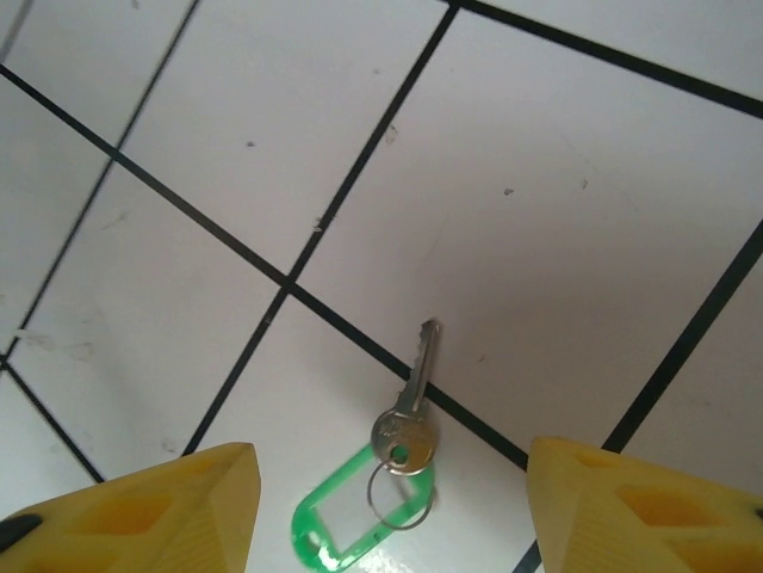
Query: Locate the green-tagged key with one point.
Result: (411, 407)
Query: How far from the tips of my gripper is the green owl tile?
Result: not in frame
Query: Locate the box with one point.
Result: no box visible
Query: What direction, left or right, puts the gripper in line with the tile @ (537, 239)?
Result: right
